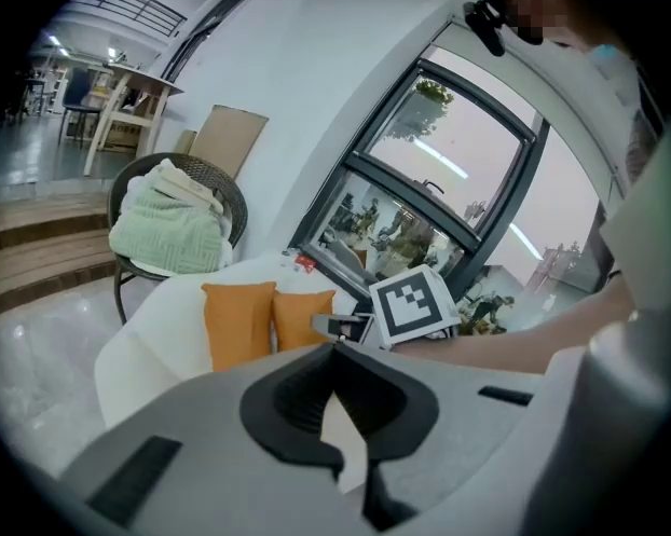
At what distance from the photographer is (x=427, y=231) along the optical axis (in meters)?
0.927

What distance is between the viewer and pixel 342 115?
0.542 metres

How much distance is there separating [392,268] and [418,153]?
738mm

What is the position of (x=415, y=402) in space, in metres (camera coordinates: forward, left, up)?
(0.046, -0.029, -0.049)

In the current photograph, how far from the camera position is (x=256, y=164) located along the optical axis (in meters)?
0.673

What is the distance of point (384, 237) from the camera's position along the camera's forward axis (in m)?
1.068

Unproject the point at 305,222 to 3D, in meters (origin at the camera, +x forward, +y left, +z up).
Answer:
(0.959, 0.180, 0.276)

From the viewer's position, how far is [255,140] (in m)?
0.649

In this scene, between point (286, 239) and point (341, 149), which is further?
point (286, 239)

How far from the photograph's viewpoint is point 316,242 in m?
1.159

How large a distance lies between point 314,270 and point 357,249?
0.377 meters

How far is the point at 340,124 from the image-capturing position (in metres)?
0.576

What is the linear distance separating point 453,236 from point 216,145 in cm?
148.7

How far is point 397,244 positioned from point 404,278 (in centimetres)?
96.1

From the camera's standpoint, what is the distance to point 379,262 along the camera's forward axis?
3.731 feet

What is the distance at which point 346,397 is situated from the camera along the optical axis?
90mm

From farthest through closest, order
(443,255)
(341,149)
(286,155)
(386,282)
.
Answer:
(443,255), (341,149), (286,155), (386,282)

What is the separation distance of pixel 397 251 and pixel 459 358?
3.282ft

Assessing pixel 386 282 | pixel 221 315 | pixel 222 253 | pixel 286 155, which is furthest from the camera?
pixel 286 155

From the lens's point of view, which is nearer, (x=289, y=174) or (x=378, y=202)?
(x=289, y=174)

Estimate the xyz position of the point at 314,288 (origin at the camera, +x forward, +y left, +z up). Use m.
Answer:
(0.620, 0.081, -0.079)

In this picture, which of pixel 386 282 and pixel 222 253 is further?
pixel 222 253

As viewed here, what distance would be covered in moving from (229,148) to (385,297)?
3.581ft
